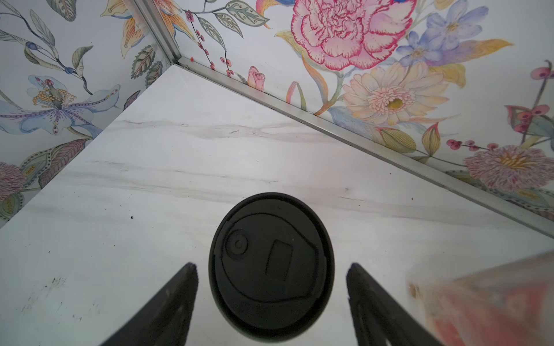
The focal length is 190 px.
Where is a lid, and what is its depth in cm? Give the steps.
Position in the image: (271, 266)
Edges: (209, 266), (333, 266)
Apparent span = 333 - 209 = 124 px
Real span ≈ 8.2 cm
Distance = focal length * real span / apparent span = 190 * 8.2 / 124 = 12.6 cm
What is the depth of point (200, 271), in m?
0.292
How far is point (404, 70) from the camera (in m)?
0.266
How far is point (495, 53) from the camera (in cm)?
20.7
